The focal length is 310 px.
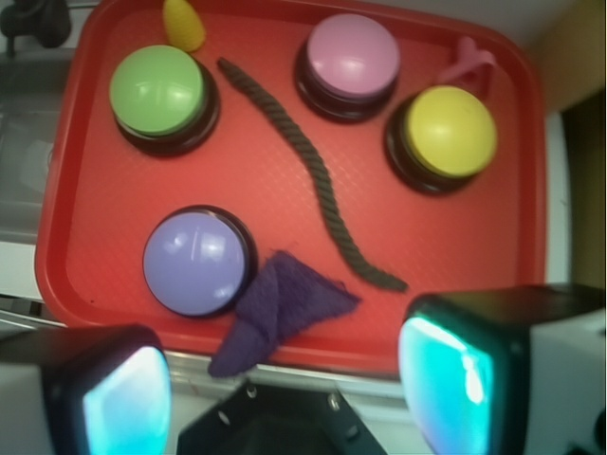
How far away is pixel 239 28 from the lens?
0.868ft

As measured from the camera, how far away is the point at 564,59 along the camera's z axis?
0.232 metres

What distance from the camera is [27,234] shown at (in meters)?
0.250

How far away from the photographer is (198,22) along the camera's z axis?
0.245 metres

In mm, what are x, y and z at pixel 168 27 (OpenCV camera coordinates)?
(-95, -163, 237)

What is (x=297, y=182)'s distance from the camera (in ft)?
0.832

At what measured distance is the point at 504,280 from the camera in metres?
0.255

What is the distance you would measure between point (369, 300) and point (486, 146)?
14.7cm

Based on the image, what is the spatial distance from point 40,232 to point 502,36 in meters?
0.432

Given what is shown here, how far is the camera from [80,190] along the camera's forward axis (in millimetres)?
247

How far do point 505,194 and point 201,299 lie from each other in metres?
0.267

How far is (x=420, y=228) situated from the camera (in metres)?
0.255

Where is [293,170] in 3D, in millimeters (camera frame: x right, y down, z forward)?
(4, -50, 254)

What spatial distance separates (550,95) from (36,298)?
478 millimetres

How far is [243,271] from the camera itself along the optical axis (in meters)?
0.224

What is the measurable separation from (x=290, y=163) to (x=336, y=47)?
0.309 feet

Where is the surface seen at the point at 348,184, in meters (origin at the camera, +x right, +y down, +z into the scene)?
(0.049, -0.039, 0.255)

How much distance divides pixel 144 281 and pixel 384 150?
0.221 meters
